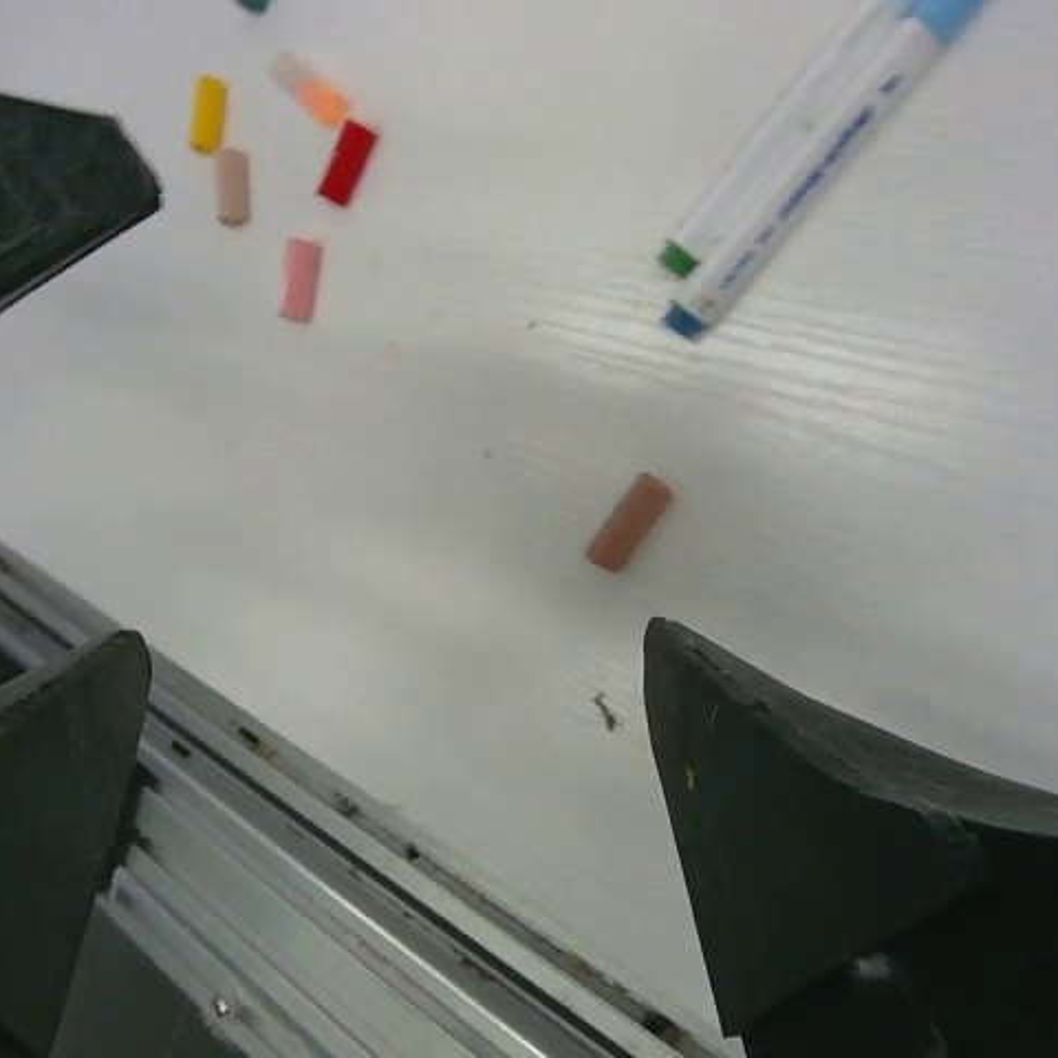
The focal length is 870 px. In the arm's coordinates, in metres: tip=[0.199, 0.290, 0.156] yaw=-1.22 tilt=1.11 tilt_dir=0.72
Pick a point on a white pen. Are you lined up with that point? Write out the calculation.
White pen: at (763, 236)
Where the gripper would land, going straight down: (679, 637)
Gap right in the picture ≈ 0.035 m
Gap up in the picture ≈ 0.107 m
Picture right, in the arm's axes = (cos(yaw), sin(yaw)) = (cos(-1.22), sin(-1.22)) = (0.344, -0.939)
Picture up, in the arm's axes = (-sin(yaw), cos(yaw)) = (0.939, 0.344)
Move = gap right × picture right + gap up × picture up = 0.035 × (0.344, -0.939) + 0.107 × (0.939, 0.344) = (0.113, 0.004) m
Target = tip + move = (0.199, 0.290) + (0.113, 0.004) = (0.312, 0.294) m
Distance to move = √(0.113² + 0.004²) = 0.113 m
Lined up (within 0.02 m)? 0.113 ≥ 0.02, so no
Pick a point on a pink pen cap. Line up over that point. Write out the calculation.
Pink pen cap: at (303, 254)
Where the gripper would land, going straight down: (679, 637)
Gap right in the picture ≈ -0.136 m
Gap up in the picture ≈ 0.150 m
Picture right, in the arm's axes = (cos(yaw), sin(yaw)) = (cos(-1.22), sin(-1.22)) = (0.344, -0.939)
Picture up, in the arm's axes = (-sin(yaw), cos(yaw)) = (0.939, 0.344)
Move = gap right × picture right + gap up × picture up = -0.136 × (0.344, -0.939) + 0.150 × (0.939, 0.344) = (0.094, 0.179) m
Target = tip + move = (0.199, 0.290) + (0.094, 0.179) = (0.293, 0.469) m
Distance to move = √(0.094² + 0.179²) = 0.202 m
Lined up to begin with (within 0.02 m)? 0.202 ≥ 0.02, so no
